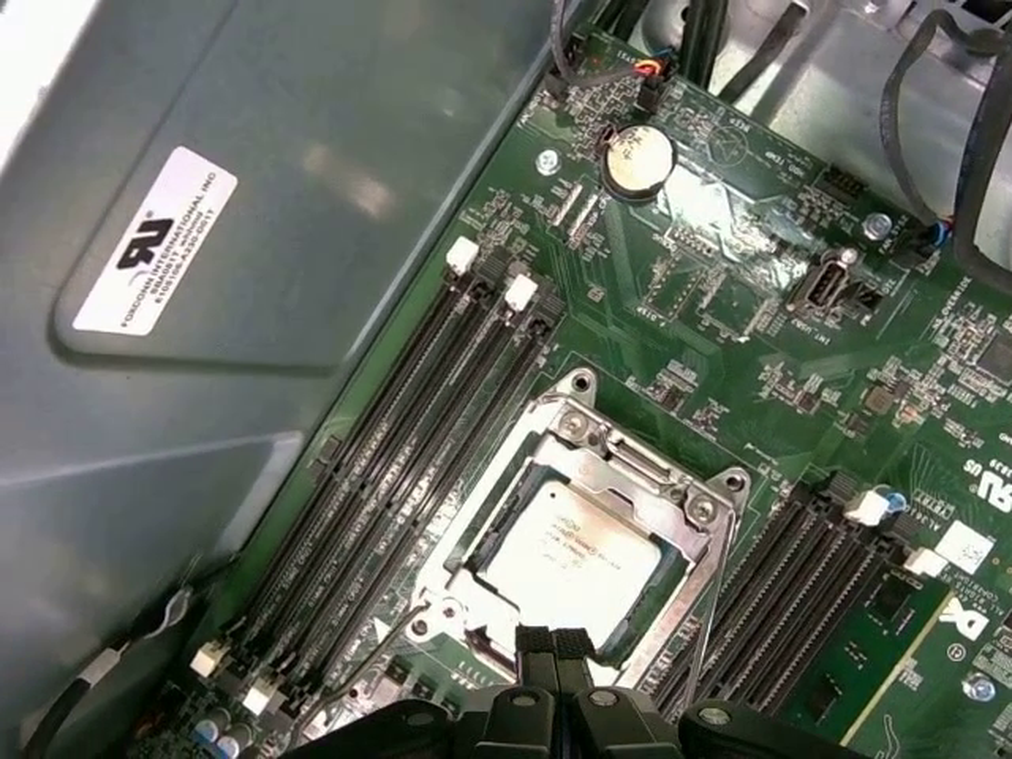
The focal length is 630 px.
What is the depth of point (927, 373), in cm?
18.6
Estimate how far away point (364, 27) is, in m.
0.107
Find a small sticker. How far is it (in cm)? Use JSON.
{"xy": [181, 209], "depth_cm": 9.2}
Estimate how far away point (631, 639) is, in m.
0.194
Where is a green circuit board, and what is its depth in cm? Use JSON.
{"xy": [887, 391], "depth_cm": 18.6}
